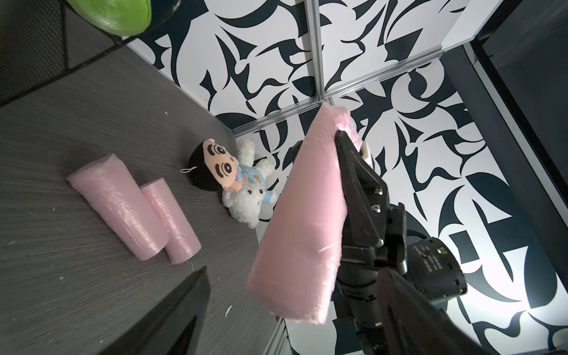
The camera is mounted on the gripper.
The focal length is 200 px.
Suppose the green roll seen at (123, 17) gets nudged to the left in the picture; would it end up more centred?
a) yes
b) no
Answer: b
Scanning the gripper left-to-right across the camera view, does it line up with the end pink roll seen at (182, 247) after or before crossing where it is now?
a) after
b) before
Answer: b
